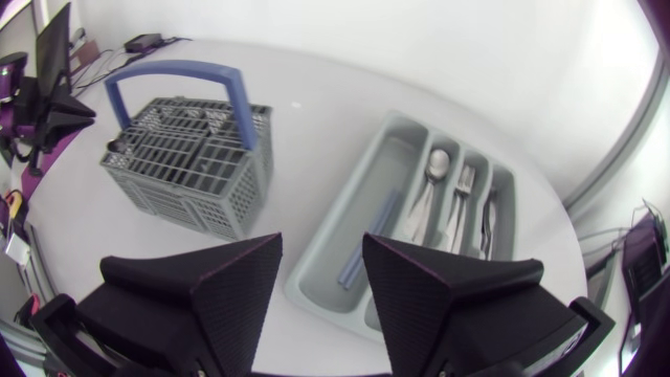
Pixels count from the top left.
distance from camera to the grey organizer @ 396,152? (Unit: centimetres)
Approx. 42.6 cm.
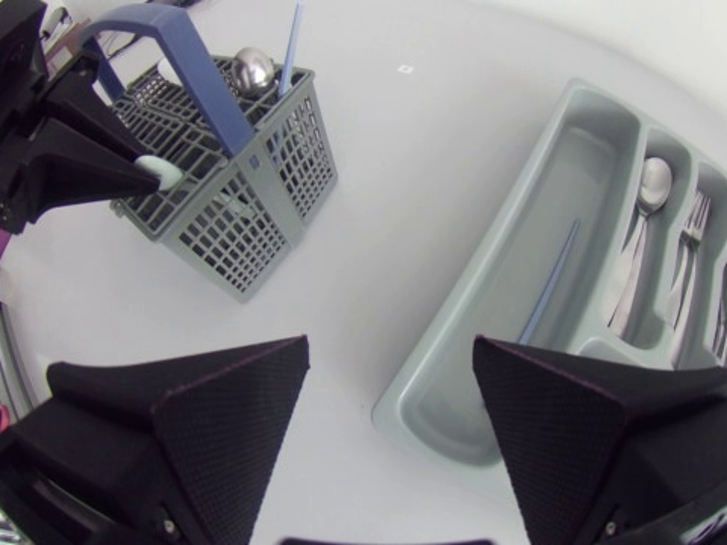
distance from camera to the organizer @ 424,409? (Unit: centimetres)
Approx. 21.6 cm.
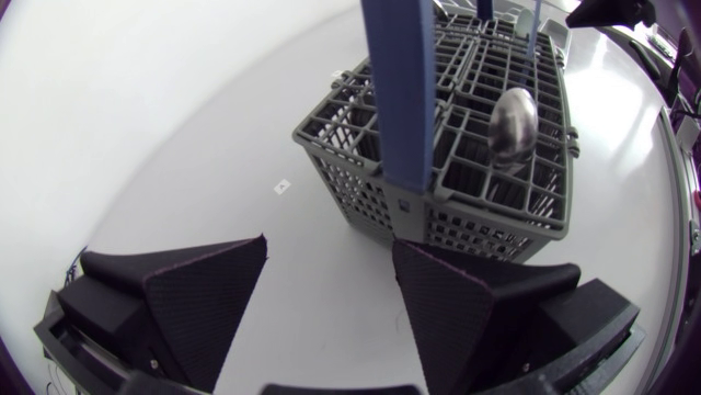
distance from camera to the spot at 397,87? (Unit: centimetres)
Approx. 8.1 cm.
